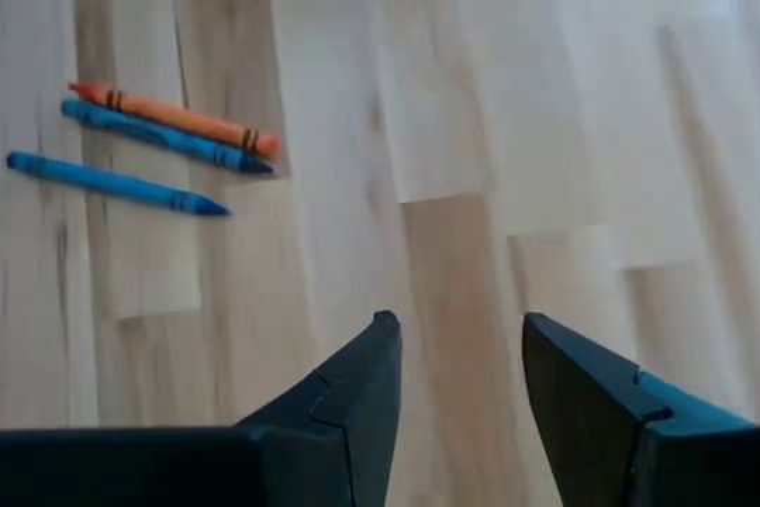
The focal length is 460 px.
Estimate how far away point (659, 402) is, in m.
0.065
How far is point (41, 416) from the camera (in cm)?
18.0
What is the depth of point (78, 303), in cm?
18.7
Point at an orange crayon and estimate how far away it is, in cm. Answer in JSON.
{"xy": [224, 131], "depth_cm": 19.4}
